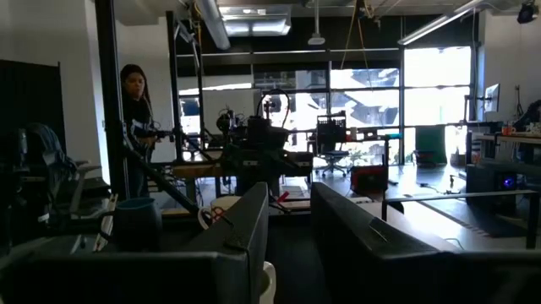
(1) What's the z-distance of point 514,115 from the camera? Round it.
Solution: ~342 centimeters
(2) I need to know: is point 193,83 over 200 centimeters from the camera?
Solution: yes
(3) how far away is point 193,83 from point 514,115
Round it.
Solution: ~405 centimeters
(4) 500 centimeters: is point 411,119 farther than that from the camera?
Solution: no
(5) What distance separates point 411,119 from point 125,15? Round it.
Solution: ~377 centimeters
(6) Find the distance between point 516,167 and point 412,80. Round it.
Solution: ~178 centimeters
